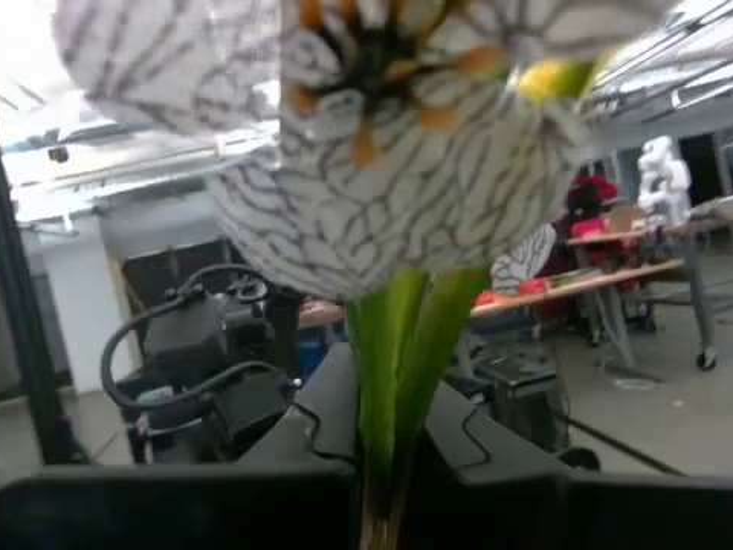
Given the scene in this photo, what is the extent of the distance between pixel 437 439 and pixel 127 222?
5.22 m

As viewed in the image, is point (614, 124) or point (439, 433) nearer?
point (439, 433)

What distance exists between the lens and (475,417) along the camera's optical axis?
2.84 inches

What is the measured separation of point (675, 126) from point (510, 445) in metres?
5.92

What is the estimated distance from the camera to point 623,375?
3583 millimetres

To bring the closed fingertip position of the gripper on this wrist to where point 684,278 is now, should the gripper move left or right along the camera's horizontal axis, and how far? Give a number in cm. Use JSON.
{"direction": "right", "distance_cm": 212.7}

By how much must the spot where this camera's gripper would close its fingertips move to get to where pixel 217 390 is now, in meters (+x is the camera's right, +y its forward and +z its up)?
(-0.112, 0.247, -0.067)

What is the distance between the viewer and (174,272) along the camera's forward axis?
4.65 meters

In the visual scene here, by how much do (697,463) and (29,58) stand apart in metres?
4.31

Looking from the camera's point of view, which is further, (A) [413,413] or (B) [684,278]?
(B) [684,278]

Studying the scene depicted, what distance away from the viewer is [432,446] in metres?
0.07

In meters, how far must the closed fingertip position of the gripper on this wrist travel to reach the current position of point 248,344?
0.33

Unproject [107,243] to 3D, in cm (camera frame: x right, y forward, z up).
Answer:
(-256.8, 466.6, 31.1)

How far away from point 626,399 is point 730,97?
3.48 meters

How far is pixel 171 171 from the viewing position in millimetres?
4641

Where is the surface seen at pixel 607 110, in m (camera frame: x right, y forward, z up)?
(2.360, 5.048, 1.623)

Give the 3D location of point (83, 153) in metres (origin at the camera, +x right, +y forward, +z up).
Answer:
(-2.434, 4.020, 1.044)

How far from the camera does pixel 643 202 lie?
138.12 inches

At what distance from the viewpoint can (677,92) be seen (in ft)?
16.32

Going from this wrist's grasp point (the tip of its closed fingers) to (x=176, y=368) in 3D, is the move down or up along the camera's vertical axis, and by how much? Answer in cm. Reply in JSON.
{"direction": "down", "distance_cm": 5.2}

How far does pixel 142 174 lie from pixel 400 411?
5110mm

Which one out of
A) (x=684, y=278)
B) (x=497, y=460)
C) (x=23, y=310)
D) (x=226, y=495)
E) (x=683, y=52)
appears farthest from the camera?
(x=683, y=52)

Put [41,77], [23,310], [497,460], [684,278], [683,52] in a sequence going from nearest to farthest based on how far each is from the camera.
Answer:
[497,460], [23,310], [41,77], [684,278], [683,52]

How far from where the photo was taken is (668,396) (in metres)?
3.12

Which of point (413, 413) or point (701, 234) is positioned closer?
point (413, 413)

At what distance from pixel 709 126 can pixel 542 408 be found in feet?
13.30

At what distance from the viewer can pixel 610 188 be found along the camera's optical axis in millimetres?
4717
